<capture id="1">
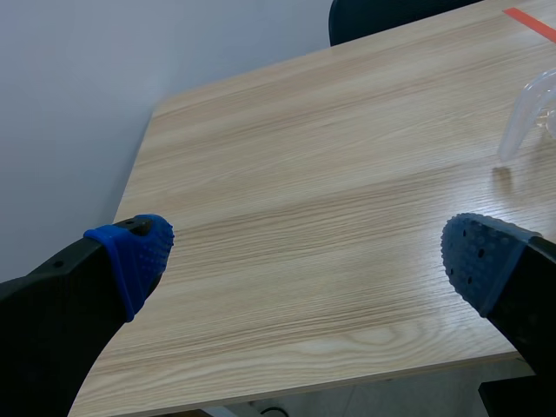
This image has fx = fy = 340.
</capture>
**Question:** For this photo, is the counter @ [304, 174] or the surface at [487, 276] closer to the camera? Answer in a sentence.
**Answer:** Of the counter @ [304, 174] and the surface at [487, 276], the shallower in depth is the surface at [487, 276].

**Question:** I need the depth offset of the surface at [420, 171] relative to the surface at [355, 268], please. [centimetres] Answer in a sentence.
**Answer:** Along the viewing axis, the surface at [420, 171] lies beyond the surface at [355, 268] by 5.8 cm.

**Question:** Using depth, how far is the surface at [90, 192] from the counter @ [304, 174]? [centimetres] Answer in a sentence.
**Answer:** The surface at [90, 192] and the counter @ [304, 174] sit about 41.1 cm from each other.

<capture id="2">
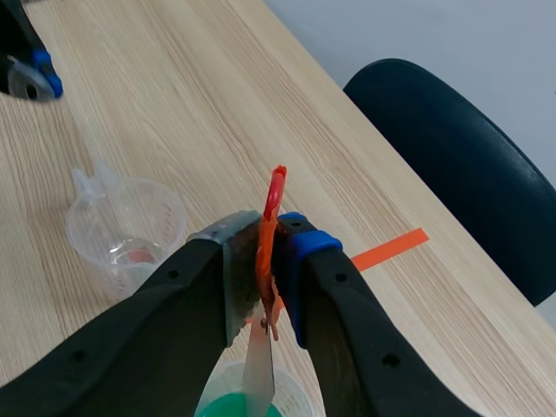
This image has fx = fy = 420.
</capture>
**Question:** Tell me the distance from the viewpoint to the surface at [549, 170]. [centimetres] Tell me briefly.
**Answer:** The surface at [549, 170] is at a depth of 112.0 cm.

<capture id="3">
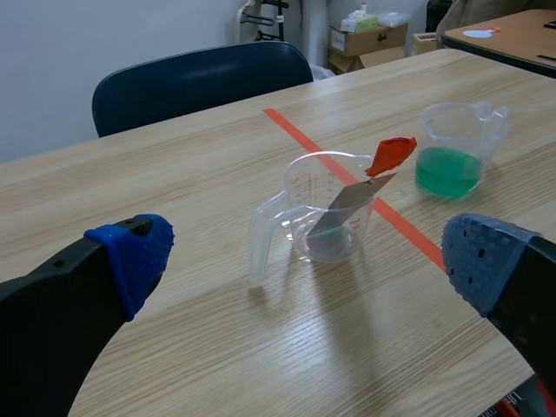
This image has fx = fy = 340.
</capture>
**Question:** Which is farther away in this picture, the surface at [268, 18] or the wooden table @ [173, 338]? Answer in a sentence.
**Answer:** In terms of distance to the camera, between the surface at [268, 18] and the wooden table @ [173, 338] the larger belongs to the surface at [268, 18].

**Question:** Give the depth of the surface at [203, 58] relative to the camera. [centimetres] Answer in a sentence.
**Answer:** Measured from the camera, the surface at [203, 58] is 66.7 cm away.

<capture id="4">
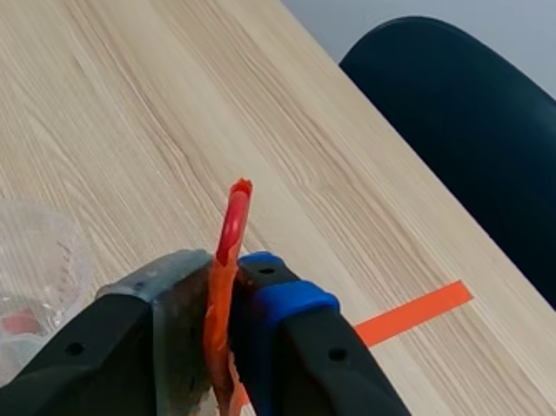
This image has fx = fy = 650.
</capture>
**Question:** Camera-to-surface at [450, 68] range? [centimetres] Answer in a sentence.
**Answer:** The surface at [450, 68] lies at roughly 65.0 cm from the camera.

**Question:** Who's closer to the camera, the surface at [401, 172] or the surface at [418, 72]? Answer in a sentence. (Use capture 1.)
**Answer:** Looking at the surface at [401, 172] and the surface at [418, 72], what sits nearer the lens is the surface at [401, 172].

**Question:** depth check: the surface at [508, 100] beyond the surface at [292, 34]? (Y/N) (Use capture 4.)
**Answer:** N.

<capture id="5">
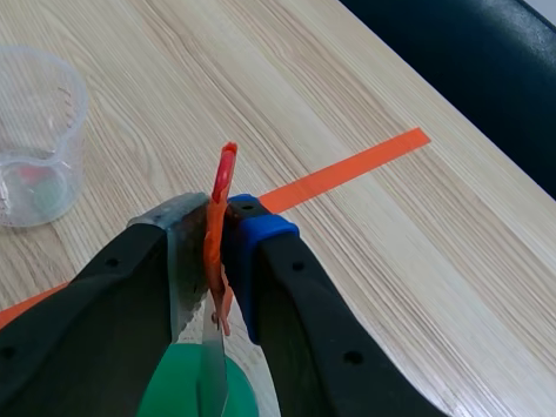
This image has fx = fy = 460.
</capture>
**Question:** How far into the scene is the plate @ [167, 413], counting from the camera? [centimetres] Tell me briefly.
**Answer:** The plate @ [167, 413] sits 24.0 cm from the camera.

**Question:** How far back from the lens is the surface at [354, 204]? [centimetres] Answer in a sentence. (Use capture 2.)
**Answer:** Judging by eye, the surface at [354, 204] is 53.8 cm from the camera.

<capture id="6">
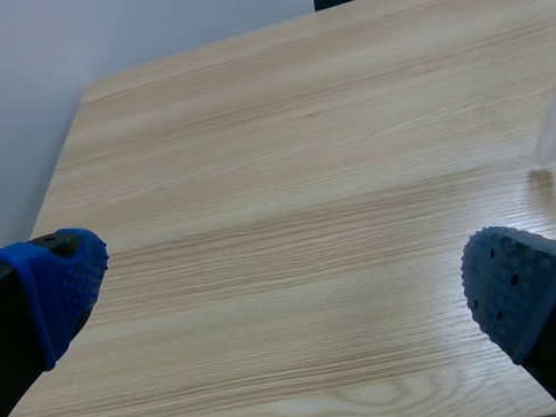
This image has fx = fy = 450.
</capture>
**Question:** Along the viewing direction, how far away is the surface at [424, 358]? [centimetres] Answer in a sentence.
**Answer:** The distance between the lens and the surface at [424, 358] is 28.9 cm.

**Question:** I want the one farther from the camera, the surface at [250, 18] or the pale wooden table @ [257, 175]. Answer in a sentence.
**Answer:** From the camera's viewpoint, the farther of the surface at [250, 18] and the pale wooden table @ [257, 175] is the surface at [250, 18].

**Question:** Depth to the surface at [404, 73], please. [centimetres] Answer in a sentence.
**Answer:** In camera coordinates, the surface at [404, 73] has a depth of 51.6 cm.

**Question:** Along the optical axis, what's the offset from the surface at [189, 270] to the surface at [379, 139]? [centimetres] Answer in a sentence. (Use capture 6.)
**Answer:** The depth of the surface at [379, 139] exceeds that of the surface at [189, 270] by 6.3 cm.

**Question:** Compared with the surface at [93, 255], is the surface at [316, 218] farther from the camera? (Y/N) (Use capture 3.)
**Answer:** Y.

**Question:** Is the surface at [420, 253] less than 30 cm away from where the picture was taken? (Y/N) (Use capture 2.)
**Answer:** N.

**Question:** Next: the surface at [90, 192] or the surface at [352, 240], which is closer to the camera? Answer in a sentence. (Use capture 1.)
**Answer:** From the camera's viewpoint, the closer of the surface at [90, 192] and the surface at [352, 240] is the surface at [352, 240].

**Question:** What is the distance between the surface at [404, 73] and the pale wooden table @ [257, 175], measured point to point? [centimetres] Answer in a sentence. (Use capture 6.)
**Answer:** The pale wooden table @ [257, 175] lies at a distance from the surface at [404, 73] of about 20.8 cm.

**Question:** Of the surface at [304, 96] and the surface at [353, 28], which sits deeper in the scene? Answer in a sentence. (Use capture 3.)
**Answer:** Of the surface at [304, 96] and the surface at [353, 28], the one with the larger depth is the surface at [353, 28].

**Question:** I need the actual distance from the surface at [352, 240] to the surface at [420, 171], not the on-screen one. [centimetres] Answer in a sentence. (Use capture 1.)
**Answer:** Taking depth into account, the surface at [352, 240] and the surface at [420, 171] are 12.0 cm apart.

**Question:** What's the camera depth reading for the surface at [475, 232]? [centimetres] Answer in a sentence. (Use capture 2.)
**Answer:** Seen from the camera, the surface at [475, 232] lies at a depth of 56.6 cm.

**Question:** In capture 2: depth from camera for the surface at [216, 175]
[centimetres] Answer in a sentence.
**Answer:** The distance from the camera to the surface at [216, 175] is 52.5 cm.

